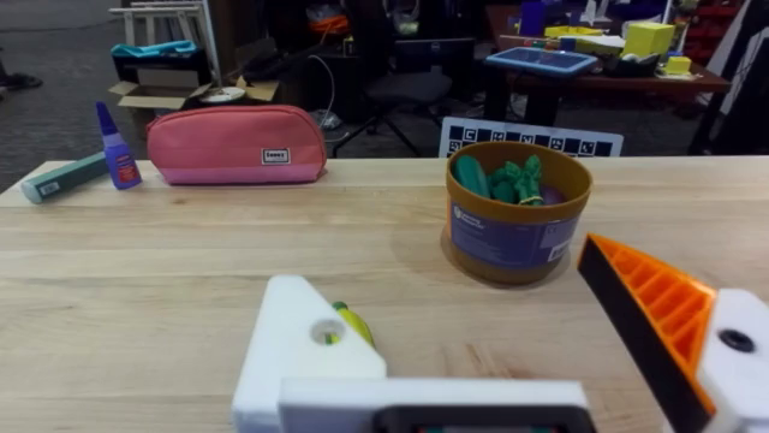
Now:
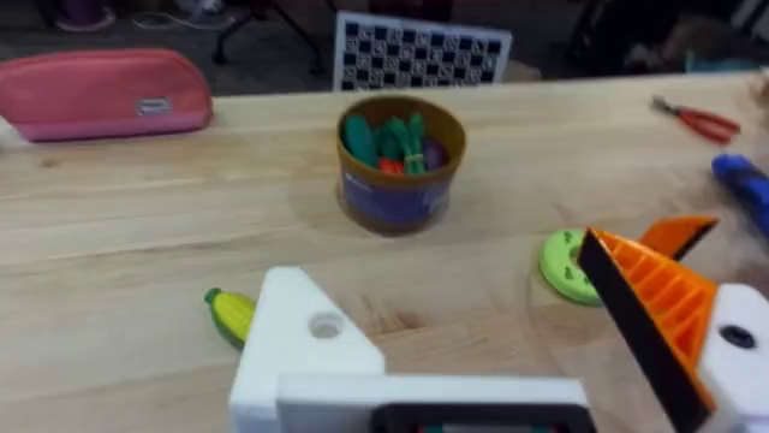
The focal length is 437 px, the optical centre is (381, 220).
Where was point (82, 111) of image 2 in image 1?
[215, 159]
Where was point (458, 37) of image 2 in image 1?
[564, 139]
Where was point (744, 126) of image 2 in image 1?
out of view
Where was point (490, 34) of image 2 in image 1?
[599, 137]
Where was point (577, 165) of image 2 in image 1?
[727, 234]
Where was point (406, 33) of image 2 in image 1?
[510, 135]
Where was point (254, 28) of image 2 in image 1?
[365, 141]
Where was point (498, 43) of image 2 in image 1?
[607, 145]
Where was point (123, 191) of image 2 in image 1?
[236, 227]
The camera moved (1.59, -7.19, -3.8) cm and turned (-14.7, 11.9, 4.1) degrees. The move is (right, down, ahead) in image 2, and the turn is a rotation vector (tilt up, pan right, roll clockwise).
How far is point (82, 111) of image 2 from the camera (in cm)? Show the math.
In image 1: (215, 159)
Lens distortion: small
Without the rotation = (215, 159) rotated by (14.7, -11.9, -4.1) degrees = (73, 41)
Shift in y = 41 - 111 = -70 px
Pixels from centre = 41 - 220 = -179 px
Depth = (focal length · move down - pixels from centre · move ahead) / shift = (437 · (-7.19) - (-179) · (-3.8)) / (-70) = (-3142.03 - 680.2) / (-70) = -3822.23 / (-70) = 54.6 cm
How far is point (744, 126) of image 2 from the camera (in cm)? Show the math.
In image 1: out of view, so can't triangulate
Depth ≈ 70.8 cm
